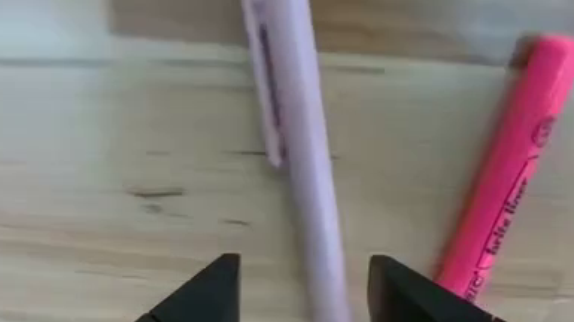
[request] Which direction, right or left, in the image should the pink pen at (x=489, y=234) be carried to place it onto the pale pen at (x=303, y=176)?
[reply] left
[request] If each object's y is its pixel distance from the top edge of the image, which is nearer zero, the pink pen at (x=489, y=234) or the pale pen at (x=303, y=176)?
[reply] the pale pen
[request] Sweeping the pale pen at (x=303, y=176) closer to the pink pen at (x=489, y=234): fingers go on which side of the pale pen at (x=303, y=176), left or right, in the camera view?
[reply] left
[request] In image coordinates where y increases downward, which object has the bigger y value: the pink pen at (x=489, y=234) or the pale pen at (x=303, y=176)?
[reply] the pink pen
